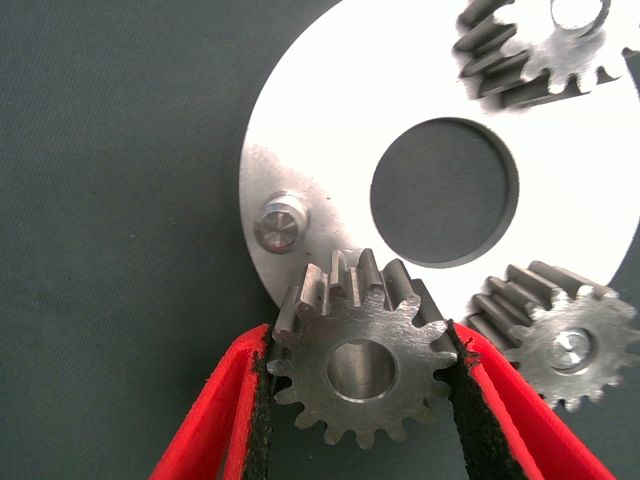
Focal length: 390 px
<question>Find the depth of the round silver disc seen at <330, 120>. (in centimetres) Answer in a sentence.</question>
<answer>Along the camera's viewing axis, the round silver disc seen at <330, 120> is 12cm out.</answer>
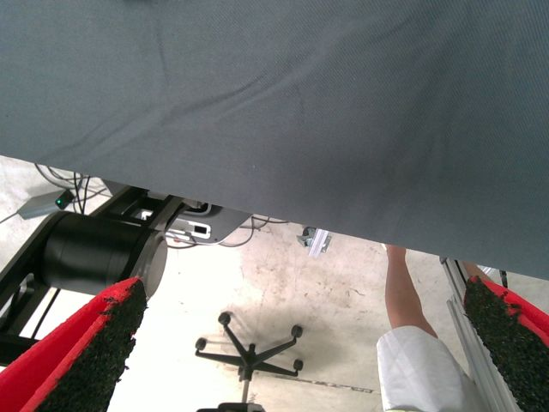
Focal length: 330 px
<question>Find the depth of point <221, 34>. (in centimetres) Answer in a sentence.</question>
<answer>Along the camera's viewing axis, point <221, 34> is 17cm out.</answer>
